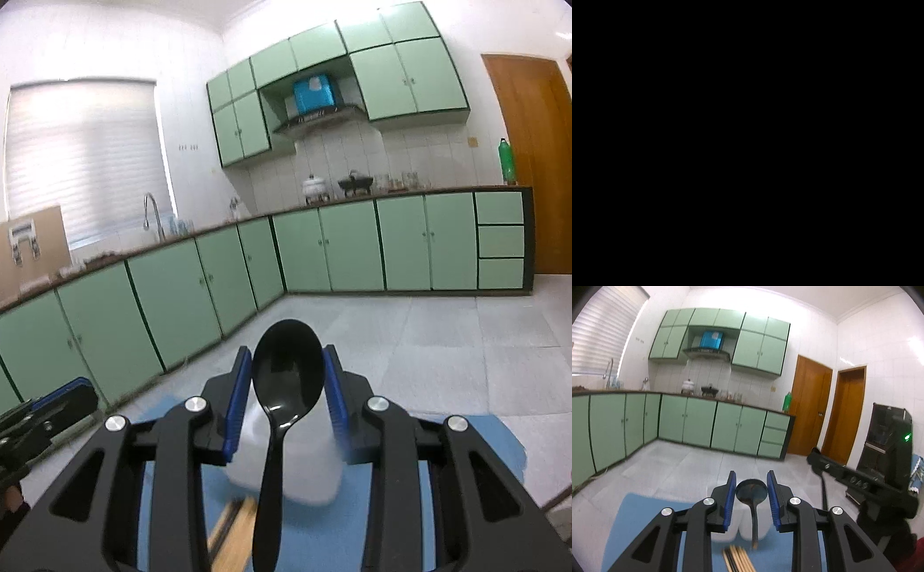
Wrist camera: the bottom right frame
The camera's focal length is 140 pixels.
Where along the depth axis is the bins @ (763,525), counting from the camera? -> 0.23 m
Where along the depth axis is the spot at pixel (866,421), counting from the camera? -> 1.50 m
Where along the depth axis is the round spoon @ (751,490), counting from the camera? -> 0.12 m
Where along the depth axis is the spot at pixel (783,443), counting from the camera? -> 2.11 m
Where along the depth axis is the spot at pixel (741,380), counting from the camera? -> 2.37 m
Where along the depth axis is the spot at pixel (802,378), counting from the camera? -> 2.40 m
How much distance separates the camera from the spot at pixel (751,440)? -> 2.07 m
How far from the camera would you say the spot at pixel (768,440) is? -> 2.09 m
